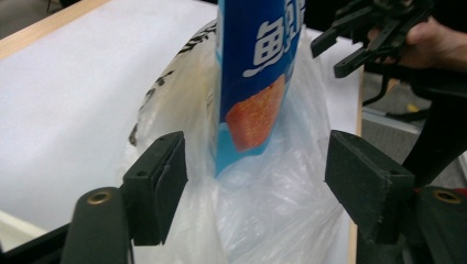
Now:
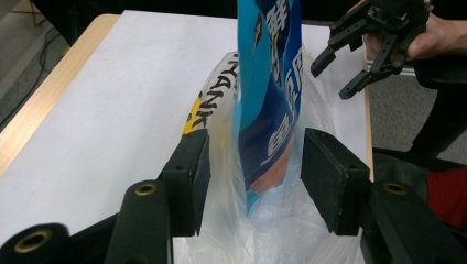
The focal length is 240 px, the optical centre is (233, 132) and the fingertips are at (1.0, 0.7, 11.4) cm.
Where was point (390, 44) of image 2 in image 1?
[391, 28]
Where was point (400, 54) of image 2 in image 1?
[400, 35]
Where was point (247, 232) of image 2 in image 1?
[211, 189]
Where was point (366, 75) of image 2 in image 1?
[363, 52]
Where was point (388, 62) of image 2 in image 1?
[387, 43]
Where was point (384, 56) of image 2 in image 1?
[384, 37]
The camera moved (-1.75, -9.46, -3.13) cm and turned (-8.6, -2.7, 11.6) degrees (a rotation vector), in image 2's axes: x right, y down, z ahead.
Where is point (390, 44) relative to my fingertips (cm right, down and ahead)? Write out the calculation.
In image 1: (391, 28)
Lens distortion: small
Corrected for the turn = (391, 28) rotated by (8.6, 2.7, -11.6) degrees = (392, -59)
Shift in y = -59 - 44 = -103 px
Pixels from centre = -59 - 132 = -191 px
Depth = (focal length * move down - pixels from centre * move ahead) / shift = (240 * (-9.46) - (-191) * (-3.13)) / (-103) = (-2270.4 - 597.83) / (-103) = -2868.23 / (-103) = 27.8 cm
Right of the camera ~ 18.3 cm
Down from the camera ~ -10.3 cm
Offset = (right, down, depth) - fingertips = (18.3, -10.3, 27.8) - (1.0, 0.7, 11.4) = (17.3, -11.0, 16.4) cm
Between the fingers? no
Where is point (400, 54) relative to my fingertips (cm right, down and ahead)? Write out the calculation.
In image 1: (400, 35)
Lens distortion: small
Corrected for the turn = (400, 35) rotated by (8.6, 2.7, -11.6) degrees = (404, -52)
Shift in y = -52 - 54 = -106 px
Pixels from centre = -52 - 132 = -184 px
Depth = (focal length * move down - pixels from centre * move ahead) / shift = (240 * (-9.46) - (-184) * (-3.13)) / (-106) = (-2270.4 - 575.92) / (-106) = -2846.32 / (-106) = 26.9 cm
Right of the camera ~ 18.9 cm
Down from the camera ~ -8.8 cm
Offset = (right, down, depth) - fingertips = (18.9, -8.8, 26.9) - (1.0, 0.7, 11.4) = (17.9, -9.5, 15.5) cm
Between the fingers? no
